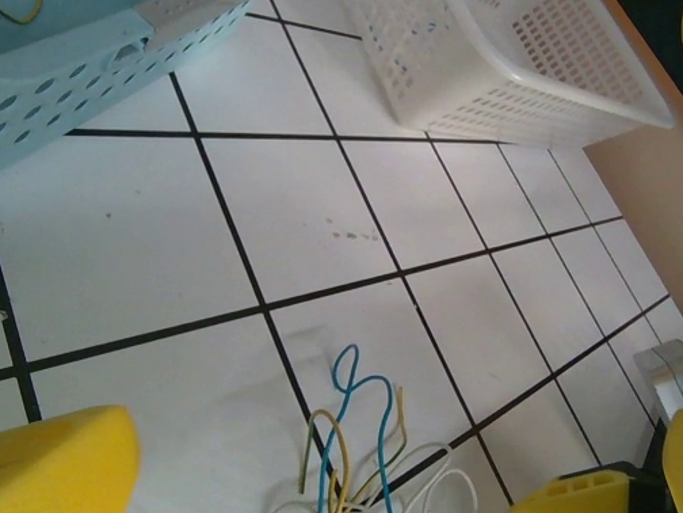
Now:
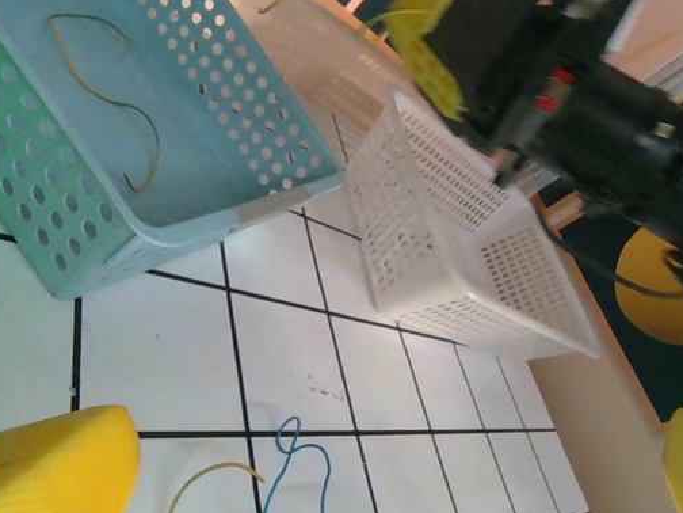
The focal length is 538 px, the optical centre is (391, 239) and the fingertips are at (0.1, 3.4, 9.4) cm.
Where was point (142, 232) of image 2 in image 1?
out of view
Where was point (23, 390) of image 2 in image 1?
out of view
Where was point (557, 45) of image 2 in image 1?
out of view
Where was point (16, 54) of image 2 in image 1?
out of view
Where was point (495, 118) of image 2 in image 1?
out of view
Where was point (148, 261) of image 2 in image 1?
[52, 117]
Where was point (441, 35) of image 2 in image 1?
out of view
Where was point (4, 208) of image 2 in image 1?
out of view
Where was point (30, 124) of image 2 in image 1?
out of view
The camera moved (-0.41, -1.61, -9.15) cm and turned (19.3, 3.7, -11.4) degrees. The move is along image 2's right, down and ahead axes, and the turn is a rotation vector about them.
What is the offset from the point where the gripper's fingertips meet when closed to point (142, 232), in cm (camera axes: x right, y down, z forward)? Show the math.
In image 1: out of view, so can't triangulate
Depth ≈ 22.9 cm
Right of the camera = (x - centre x) · depth / focal length = (142 - 391) · 22.9 / 538 = -10.6 cm
Down from the camera = (y - centre y) · depth / focal length = (232 - 239) · 22.9 / 538 = -0.3 cm
From the fingertips = (right, down, depth) - fingertips = (-10.6, -0.3, 22.9) - (0.1, 3.4, 9.4) = (-10.7, -3.7, 13.5) cm
Between the fingers? no
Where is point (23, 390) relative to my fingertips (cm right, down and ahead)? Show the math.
In image 1: out of view, so can't triangulate
Depth ≈ 23.9 cm
Right of the camera ≈ -16.6 cm
Down from the camera ≈ 6.8 cm
From the fingertips = (right, down, depth) - fingertips = (-16.6, 6.8, 23.9) - (0.1, 3.4, 9.4) = (-16.7, 3.4, 14.5) cm
Between the fingers? no
